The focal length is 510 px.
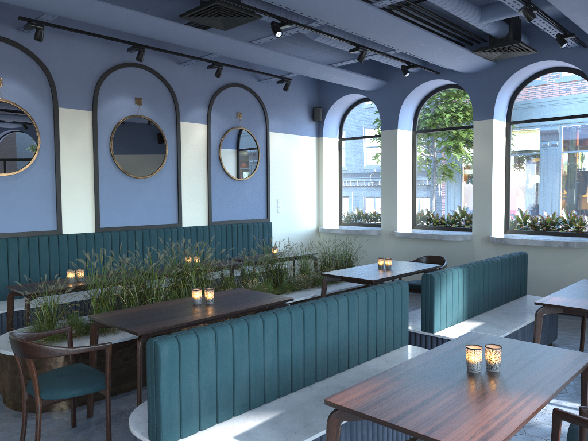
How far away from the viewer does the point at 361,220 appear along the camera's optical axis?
378 inches

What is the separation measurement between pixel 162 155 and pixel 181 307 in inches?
147

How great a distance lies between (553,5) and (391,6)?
1.70 m

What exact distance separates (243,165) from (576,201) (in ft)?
16.2

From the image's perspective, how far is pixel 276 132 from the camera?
28.9 ft

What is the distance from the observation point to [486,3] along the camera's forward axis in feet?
20.1

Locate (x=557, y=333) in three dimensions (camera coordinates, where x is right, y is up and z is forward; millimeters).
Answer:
(2783, -1193, 5383)

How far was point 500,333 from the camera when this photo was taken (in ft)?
13.9

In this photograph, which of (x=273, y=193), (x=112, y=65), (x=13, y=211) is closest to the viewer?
(x=13, y=211)

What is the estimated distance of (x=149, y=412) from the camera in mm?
2424

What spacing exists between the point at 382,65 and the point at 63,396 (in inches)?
284

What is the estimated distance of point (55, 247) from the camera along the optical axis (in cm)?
607

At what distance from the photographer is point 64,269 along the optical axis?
616 cm

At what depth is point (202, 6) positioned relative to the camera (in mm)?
4980

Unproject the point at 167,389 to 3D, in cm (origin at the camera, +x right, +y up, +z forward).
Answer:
(-59, -79, 238)

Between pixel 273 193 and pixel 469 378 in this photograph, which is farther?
pixel 273 193

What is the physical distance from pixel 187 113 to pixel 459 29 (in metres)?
4.04

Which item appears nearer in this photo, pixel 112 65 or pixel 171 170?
pixel 112 65

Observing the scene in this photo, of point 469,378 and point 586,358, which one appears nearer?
point 469,378

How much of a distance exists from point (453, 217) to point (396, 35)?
142 inches

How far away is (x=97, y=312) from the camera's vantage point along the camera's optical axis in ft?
14.0

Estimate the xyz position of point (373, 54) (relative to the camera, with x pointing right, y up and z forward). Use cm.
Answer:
(107, 224, 687)

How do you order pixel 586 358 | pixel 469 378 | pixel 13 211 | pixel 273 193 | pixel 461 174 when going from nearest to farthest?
1. pixel 469 378
2. pixel 586 358
3. pixel 13 211
4. pixel 461 174
5. pixel 273 193
